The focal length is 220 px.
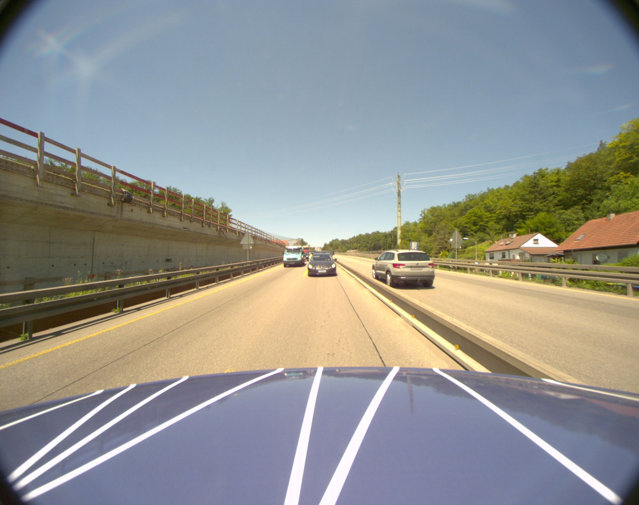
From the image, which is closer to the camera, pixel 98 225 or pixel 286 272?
pixel 98 225

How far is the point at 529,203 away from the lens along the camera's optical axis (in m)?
57.7

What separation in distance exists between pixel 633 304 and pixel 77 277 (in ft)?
63.9

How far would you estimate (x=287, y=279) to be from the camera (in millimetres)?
14111

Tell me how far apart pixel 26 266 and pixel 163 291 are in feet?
15.7

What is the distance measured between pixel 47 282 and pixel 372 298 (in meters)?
12.0

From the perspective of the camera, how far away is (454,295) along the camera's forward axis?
8.23m

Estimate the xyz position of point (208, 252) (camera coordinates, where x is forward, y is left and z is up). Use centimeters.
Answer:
(2023, 1012, 24)

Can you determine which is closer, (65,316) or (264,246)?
(65,316)

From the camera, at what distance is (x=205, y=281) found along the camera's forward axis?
10.5m

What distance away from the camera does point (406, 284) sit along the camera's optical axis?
24.5ft

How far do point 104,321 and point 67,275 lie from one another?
526cm

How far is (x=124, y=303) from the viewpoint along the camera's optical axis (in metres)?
6.19

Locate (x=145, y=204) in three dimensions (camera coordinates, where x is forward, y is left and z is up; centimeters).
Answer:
(1154, 903, 260)

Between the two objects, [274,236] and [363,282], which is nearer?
[363,282]

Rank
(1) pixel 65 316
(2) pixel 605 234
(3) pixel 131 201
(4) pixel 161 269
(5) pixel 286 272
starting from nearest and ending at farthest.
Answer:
(1) pixel 65 316 < (3) pixel 131 201 < (4) pixel 161 269 < (5) pixel 286 272 < (2) pixel 605 234

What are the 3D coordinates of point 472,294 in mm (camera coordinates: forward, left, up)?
(8306, -5630, -1467)

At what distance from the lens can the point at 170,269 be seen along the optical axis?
15.1 m

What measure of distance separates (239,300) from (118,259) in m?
7.87

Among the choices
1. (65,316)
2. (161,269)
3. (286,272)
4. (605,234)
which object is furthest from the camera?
(605,234)

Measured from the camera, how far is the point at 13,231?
7.38 meters

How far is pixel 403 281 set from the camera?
7.83 meters

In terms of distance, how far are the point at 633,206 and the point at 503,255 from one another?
17853 mm
